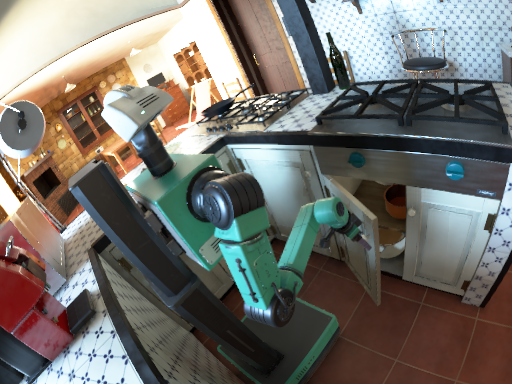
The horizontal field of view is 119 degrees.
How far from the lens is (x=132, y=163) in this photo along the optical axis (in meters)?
6.035

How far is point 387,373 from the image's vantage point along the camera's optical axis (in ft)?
2.592

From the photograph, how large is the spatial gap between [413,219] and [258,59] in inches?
133.35

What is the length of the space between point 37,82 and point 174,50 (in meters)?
4.804

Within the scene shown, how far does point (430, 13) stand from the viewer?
137.8cm

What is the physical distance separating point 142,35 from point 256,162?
6.570m

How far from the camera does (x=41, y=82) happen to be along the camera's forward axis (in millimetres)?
3485

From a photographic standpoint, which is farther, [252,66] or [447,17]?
[252,66]

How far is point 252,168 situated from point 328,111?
56.9 centimetres

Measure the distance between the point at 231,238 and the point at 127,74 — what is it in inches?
340.99

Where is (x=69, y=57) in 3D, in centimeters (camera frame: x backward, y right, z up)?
(-345.9, -376.9, 271.8)

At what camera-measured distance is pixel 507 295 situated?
0.708m

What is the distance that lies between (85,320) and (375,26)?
2885 mm

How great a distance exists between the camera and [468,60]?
1.404 m

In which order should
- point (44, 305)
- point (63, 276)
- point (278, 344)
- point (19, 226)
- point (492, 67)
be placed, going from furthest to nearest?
point (492, 67) > point (278, 344) > point (63, 276) > point (19, 226) > point (44, 305)

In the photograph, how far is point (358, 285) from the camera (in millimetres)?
1240

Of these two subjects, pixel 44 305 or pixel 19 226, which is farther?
pixel 19 226

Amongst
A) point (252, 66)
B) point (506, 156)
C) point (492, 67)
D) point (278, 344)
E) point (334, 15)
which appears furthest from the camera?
point (252, 66)

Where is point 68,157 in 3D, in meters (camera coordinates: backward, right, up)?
(-5.997, -5.739, 1.056)

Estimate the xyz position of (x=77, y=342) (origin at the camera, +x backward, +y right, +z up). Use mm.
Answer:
(-476, -503, -424)

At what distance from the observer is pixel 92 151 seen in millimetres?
6522

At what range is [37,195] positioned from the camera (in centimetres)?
417.9

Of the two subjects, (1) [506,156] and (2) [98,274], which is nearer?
(1) [506,156]
